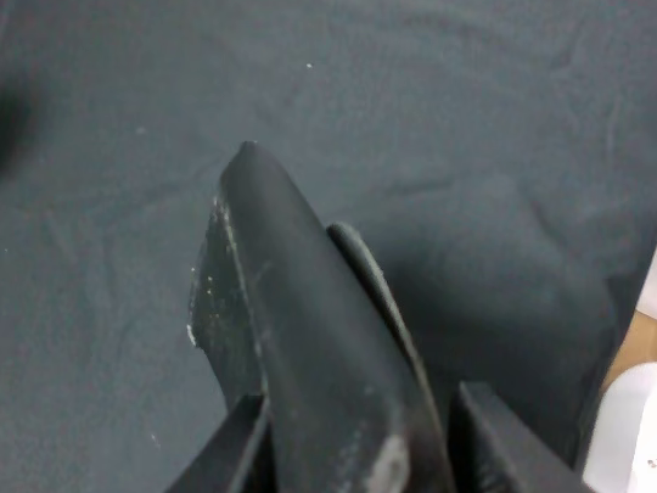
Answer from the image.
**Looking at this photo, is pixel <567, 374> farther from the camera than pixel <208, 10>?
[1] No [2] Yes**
[1] No

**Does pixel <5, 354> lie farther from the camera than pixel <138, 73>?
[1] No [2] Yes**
[1] No

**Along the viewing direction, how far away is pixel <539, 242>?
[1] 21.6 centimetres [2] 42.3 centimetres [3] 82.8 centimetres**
[2] 42.3 centimetres

